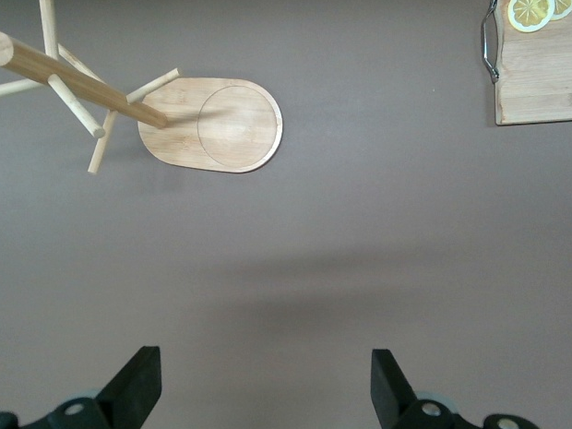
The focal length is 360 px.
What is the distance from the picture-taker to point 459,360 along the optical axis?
548mm

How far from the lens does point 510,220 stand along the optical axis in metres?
0.526

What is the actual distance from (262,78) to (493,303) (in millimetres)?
487

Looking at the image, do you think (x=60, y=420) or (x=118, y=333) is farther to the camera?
(x=118, y=333)

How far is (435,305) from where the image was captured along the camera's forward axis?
544 mm

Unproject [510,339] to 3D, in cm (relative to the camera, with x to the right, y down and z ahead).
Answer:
(34.7, 19.2, 54.0)

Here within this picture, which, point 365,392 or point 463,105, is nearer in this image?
point 463,105

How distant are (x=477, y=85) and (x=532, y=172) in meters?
0.151

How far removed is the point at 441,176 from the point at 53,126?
0.600m

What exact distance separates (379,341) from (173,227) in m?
0.368

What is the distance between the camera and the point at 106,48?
543mm

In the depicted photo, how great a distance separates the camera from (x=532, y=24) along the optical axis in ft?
1.580

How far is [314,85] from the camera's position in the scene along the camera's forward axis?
529 mm

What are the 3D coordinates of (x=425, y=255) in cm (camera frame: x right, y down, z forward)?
(21.2, 6.2, 53.8)

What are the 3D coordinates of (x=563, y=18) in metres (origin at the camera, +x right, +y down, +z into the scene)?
(0.374, -0.264, 0.481)

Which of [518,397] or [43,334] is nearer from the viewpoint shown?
[518,397]

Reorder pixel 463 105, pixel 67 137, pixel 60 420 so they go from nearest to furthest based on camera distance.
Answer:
pixel 60 420
pixel 463 105
pixel 67 137

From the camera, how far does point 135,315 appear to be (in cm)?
57.5

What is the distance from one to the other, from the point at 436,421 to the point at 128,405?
3.89 inches

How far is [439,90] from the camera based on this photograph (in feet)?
1.698

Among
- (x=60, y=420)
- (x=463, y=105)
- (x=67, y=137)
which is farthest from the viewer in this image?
(x=67, y=137)

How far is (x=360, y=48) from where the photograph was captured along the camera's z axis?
520 millimetres

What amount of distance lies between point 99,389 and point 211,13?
625 millimetres
